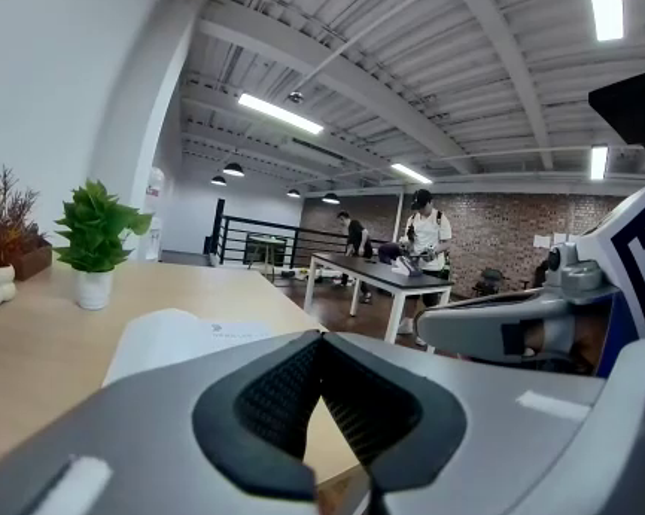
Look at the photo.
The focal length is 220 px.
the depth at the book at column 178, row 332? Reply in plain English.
The distance between the camera and the book at column 178, row 332 comes out to 0.42 m.
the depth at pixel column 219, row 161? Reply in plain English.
The distance between the camera and pixel column 219, row 161 comes out to 5.04 m.
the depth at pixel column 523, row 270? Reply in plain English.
The distance between the camera and pixel column 523, row 270 comes out to 3.44 m.
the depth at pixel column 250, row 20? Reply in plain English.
The distance between the camera and pixel column 250, row 20 comes out to 1.31 m.
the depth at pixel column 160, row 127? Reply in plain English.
The distance between the camera and pixel column 160, row 127 comes out to 1.40 m.
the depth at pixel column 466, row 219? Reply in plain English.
The distance between the camera and pixel column 466, row 219 comes out to 4.36 m.
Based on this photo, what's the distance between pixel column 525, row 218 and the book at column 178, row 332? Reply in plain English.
The segment joining pixel column 525, row 218 and the book at column 178, row 332 has a length of 5.19 m.
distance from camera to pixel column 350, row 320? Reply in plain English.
In this image, the depth of pixel column 350, row 320 is roughly 2.73 m.
